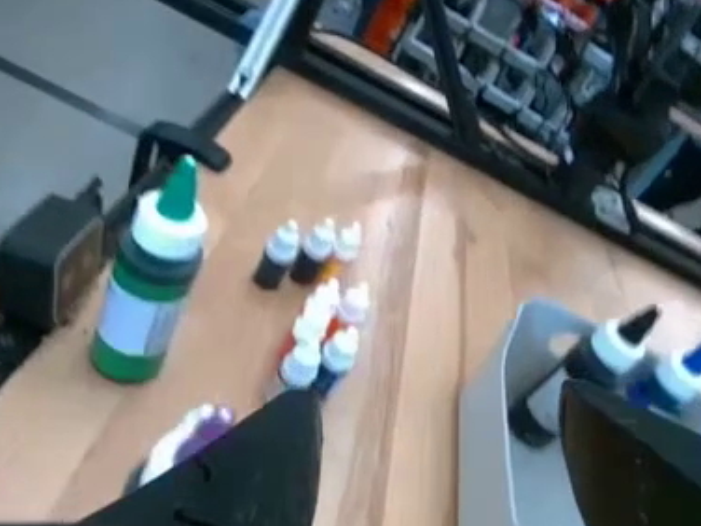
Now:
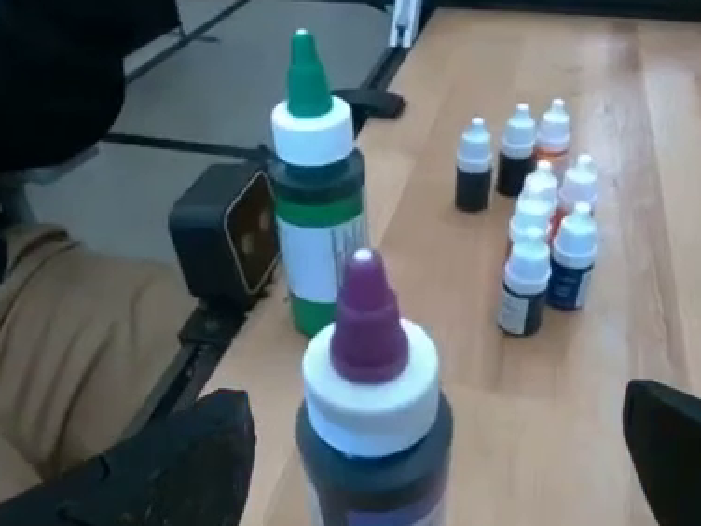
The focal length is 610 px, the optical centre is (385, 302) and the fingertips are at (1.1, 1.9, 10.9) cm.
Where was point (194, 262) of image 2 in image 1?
[11, 284]
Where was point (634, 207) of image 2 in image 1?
[387, 321]
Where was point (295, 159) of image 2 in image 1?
[148, 246]
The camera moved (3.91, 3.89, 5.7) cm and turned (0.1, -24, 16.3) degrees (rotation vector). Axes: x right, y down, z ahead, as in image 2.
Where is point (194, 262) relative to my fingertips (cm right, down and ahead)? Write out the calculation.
In image 1: (11, 284)
Lens distortion: small
Corrected for the turn = (11, 284) rotated by (-0.1, 24, -16.3) degrees = (310, 345)
Shift in x = 310 − 194 = 116 px
Pixels from centre = 310 − 385 = -75 px
Depth = (focal length × move right − pixels from centre × move ahead) / shift = (610 × 3.91 − (-75) × 5.7) / 116 = (2385.1 − (-427.5)) / 116 = 2812.6 / 116 = 24.2 cm
Right of the camera = (x − centre x) × depth / focal length = (194 − 385) × 24.2 / 610 = -7.6 cm
Down from the camera = (y − centre y) × depth / focal length = (262 − 302) × 24.2 / 610 = -1.6 cm
From the fingertips = (right, down, depth) − fingertips = (-7.6, -1.6, 24.2) − (1.1, 1.9, 10.9) = (-8.7, -3.5, 13.3) cm
If I closed now, would that point be between the fingertips? no
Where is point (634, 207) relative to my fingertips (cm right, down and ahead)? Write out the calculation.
In image 1: (387, 321)
Lens distortion: small
Corrected for the turn = (387, 321) rotated by (-0.1, 24, -16.3) degrees = (661, 283)
Shift in y = 283 − 207 = 76 px
Pixels from centre = 283 − 302 = -19 px
Depth = (focal length × move down − pixels from centre × move ahead) / shift = (610 × 3.89 − (-19) × 5.7) / 76 = (2372.9 − (-108.3)) / 76 = 2481.2 / 76 = 32.6 cm
Right of the camera = (x − centre x) × depth / focal length = (634 − 385) × 32.6 / 610 = 13.3 cm
Down from the camera = (y − centre y) × depth / focal length = (207 − 302) × 32.6 / 610 = -5.1 cm
From the fingertips = (right, down, depth) − fingertips = (13.3, -5.1, 32.6) − (1.1, 1.9, 10.9) = (12.2, -7.0, 21.7) cm
If I closed now, would that point be between the fingertips? no
